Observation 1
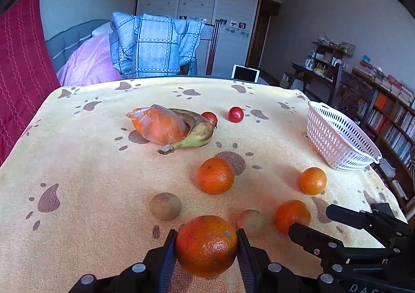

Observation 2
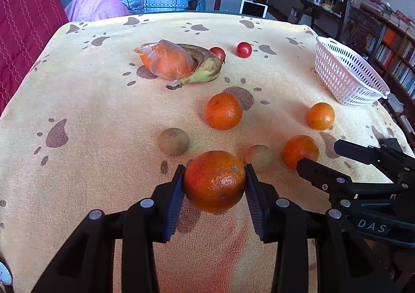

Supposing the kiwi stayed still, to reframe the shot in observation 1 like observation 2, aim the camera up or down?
down
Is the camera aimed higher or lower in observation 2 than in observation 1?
lower
